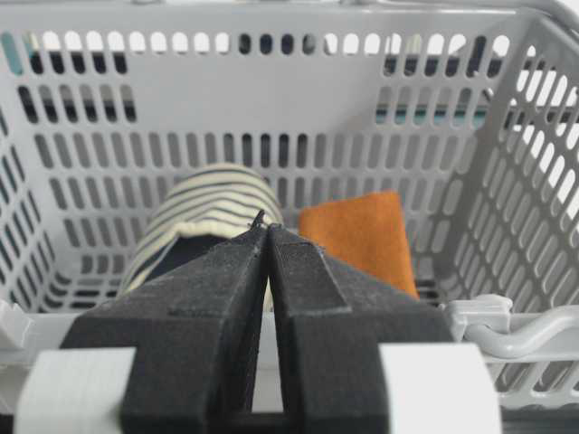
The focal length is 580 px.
As for the spot at pixel 383,159 and the spot at pixel 197,22, the farther away is the spot at pixel 383,159.
The Euclidean distance from the spot at pixel 150,169 to the spot at pixel 197,22 measures 148 mm.
The picture puts the spot at pixel 234,50 at a depth of 424 mm.
